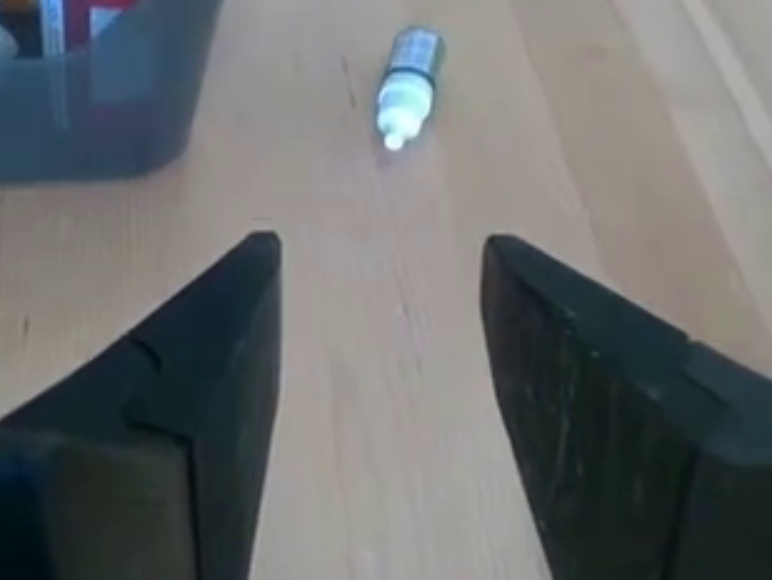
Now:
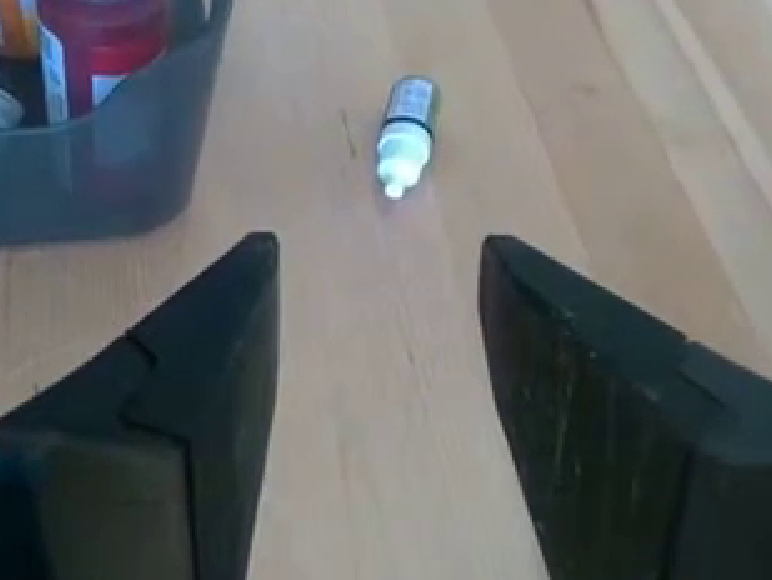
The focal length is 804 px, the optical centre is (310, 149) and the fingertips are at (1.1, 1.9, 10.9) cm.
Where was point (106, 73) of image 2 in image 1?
[104, 6]
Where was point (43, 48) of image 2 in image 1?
out of view
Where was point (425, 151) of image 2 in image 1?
[428, 103]
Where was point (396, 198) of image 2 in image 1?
[395, 149]
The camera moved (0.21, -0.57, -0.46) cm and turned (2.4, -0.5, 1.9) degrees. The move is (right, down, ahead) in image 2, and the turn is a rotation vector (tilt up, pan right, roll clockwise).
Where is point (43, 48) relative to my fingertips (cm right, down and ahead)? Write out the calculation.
Same point in image 1: out of view, so can't triangulate
Depth by eye ~ 21.4 cm
Right of the camera = (x - centre x) * depth / focal length = (43 - 310) * 21.4 / 804 = -7.1 cm
Down from the camera = (y - centre y) * depth / focal length = (48 - 149) * 21.4 / 804 = -2.7 cm
From the fingertips = (right, down, depth) - fingertips = (-7.1, -2.7, 21.4) - (1.1, 1.9, 10.9) = (-8.2, -4.6, 10.5) cm
Is that point where the fingertips would close? no
